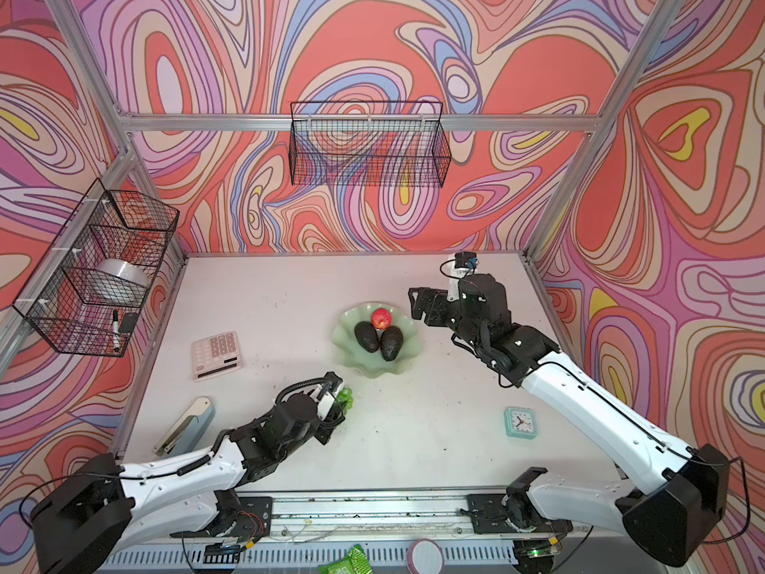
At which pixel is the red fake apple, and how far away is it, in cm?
(381, 319), 98.3 cm
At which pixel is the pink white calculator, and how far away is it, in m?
(223, 354), 0.969 m
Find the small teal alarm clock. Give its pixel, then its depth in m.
(520, 422), 0.857 m
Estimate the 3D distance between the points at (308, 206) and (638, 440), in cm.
94.6
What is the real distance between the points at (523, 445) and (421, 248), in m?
0.68
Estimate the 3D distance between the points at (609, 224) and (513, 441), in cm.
57.8
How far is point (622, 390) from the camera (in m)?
0.88
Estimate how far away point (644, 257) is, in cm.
80.9
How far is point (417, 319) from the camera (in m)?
0.71
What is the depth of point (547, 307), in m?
1.16
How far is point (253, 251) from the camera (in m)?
1.26
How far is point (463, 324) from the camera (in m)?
0.63
